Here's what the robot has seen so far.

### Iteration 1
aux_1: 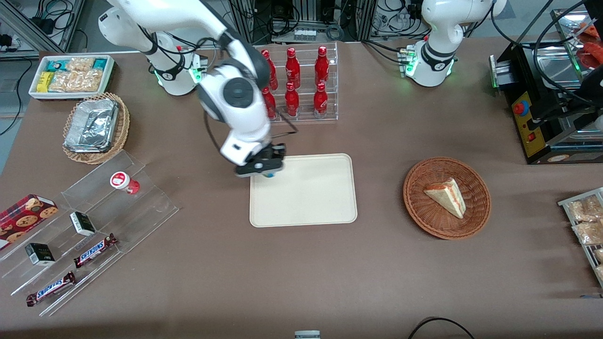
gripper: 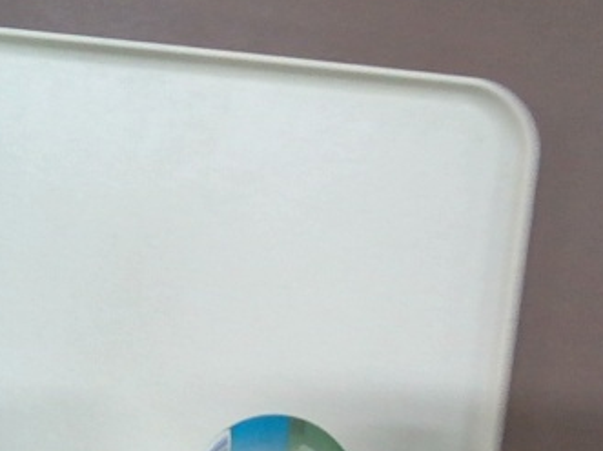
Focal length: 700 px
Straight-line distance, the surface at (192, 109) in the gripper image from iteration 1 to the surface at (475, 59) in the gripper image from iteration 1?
Estimated: 140 mm.
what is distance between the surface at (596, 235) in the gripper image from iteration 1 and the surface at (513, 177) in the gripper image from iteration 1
roughly 52 mm

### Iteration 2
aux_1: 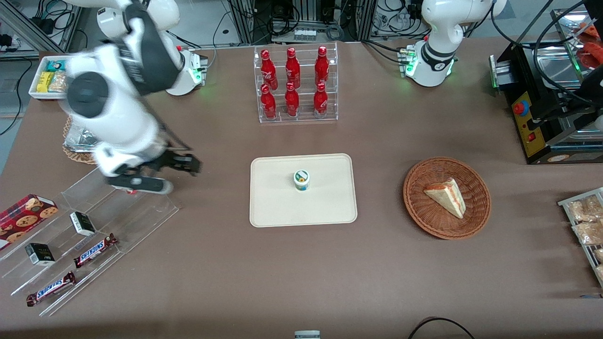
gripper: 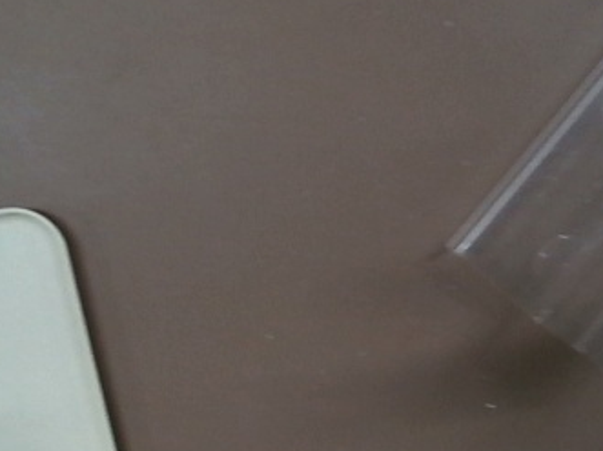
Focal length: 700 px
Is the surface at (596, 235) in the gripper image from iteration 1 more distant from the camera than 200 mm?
Yes.
